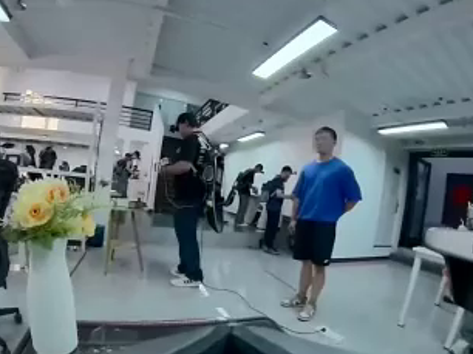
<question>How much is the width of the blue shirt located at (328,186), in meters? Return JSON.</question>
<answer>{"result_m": 0.533}</answer>
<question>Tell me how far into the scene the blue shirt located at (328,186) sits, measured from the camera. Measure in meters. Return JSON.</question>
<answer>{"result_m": 1.822}</answer>
